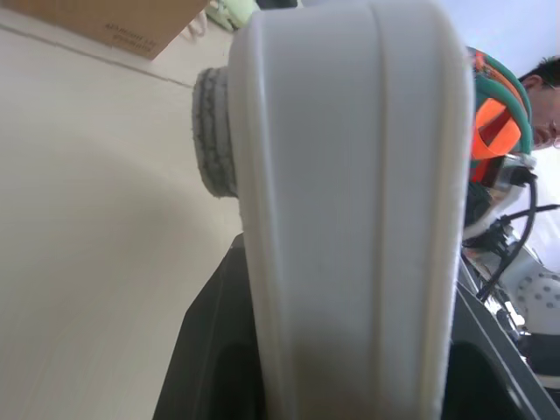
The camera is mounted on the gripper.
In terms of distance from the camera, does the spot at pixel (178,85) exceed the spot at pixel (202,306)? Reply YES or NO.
YES
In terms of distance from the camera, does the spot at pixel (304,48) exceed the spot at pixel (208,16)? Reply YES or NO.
NO
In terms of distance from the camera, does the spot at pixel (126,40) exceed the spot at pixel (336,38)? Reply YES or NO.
YES
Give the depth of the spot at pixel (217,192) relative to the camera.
approx. 65 millimeters
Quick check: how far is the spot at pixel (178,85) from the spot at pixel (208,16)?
approx. 140 millimeters
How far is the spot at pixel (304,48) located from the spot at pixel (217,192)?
approx. 29 millimeters
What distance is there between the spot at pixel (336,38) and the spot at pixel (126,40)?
approx. 264 millimeters
